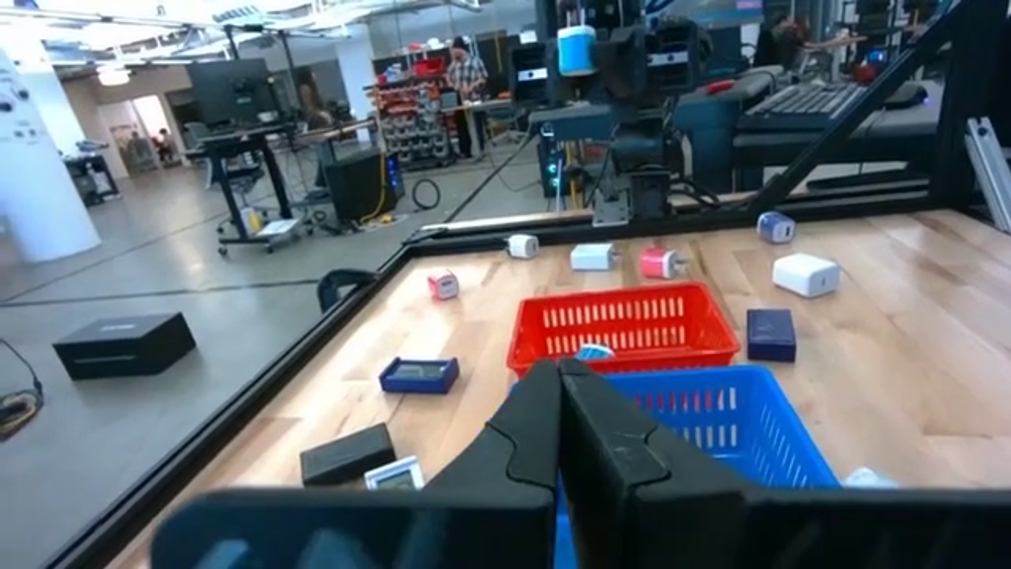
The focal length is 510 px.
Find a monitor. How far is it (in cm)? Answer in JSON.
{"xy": [233, 84], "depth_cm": 341.6}
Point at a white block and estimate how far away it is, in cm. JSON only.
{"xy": [806, 274], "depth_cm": 48.1}
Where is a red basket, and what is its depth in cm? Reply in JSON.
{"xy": [665, 331], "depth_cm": 43.5}
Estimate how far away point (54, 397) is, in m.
2.368
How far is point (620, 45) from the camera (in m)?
0.456
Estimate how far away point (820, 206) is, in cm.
66.7
